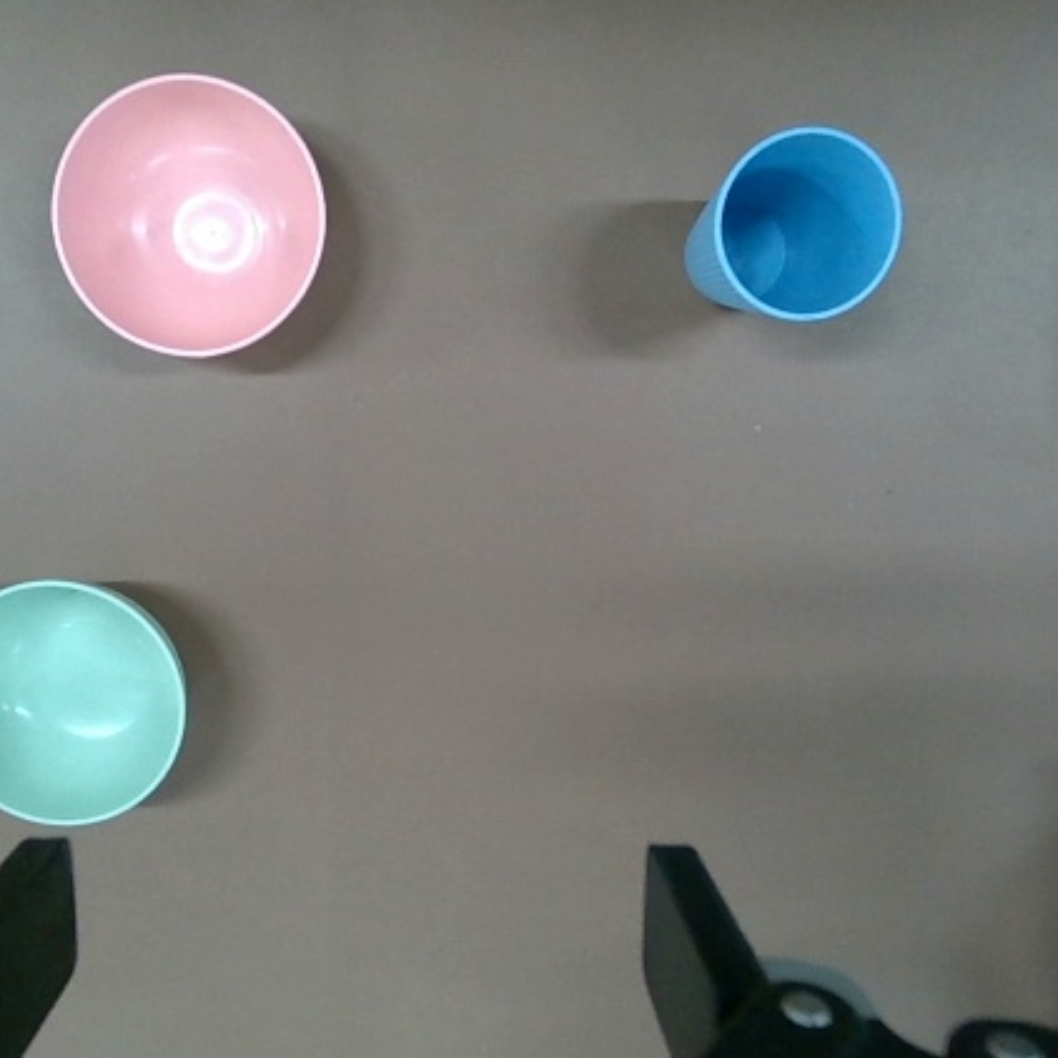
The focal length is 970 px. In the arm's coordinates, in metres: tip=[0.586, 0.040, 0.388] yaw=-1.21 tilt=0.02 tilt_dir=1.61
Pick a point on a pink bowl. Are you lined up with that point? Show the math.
Pink bowl: at (189, 201)
Spot straight below the gripper: (417, 542)
Error right in the picture ~ -0.120 m
Error up in the picture ~ 0.186 m
Picture right, in the arm's axes = (cos(yaw), sin(yaw)) = (cos(-1.21), sin(-1.21)) = (0.353, -0.936)
Picture up, in the arm's axes = (-sin(yaw), cos(yaw)) = (0.936, 0.353)
Move = error right * picture right + error up * picture up = -0.120 * (0.353, -0.936) + 0.186 * (0.936, 0.353) = (0.132, 0.178) m
Goal = tip + move = (0.586, 0.040) + (0.132, 0.178) = (0.718, 0.218) m
Distance to move = sqrt(0.132**2 + 0.178**2) = 0.222 m
Lined up (within 0.02 m)? 0.222 >= 0.02, so no
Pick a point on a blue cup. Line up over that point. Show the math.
Blue cup: at (796, 239)
Spot straight below the gripper: (417, 542)
Error right in the picture ~ 0.201 m
Error up in the picture ~ 0.164 m
Picture right, in the arm's axes = (cos(yaw), sin(yaw)) = (cos(-1.21), sin(-1.21)) = (0.353, -0.936)
Picture up, in the arm's axes = (-sin(yaw), cos(yaw)) = (0.936, 0.353)
Move = error right * picture right + error up * picture up = 0.201 * (0.353, -0.936) + 0.164 * (0.936, 0.353) = (0.224, -0.130) m
Goal = tip + move = (0.586, 0.040) + (0.224, -0.130) = (0.810, -0.090) m
Distance to move = sqrt(0.224**2 + (-0.130)**2) = 0.259 m
Lined up to begin with (within 0.02 m)? 0.259 >= 0.02, so no
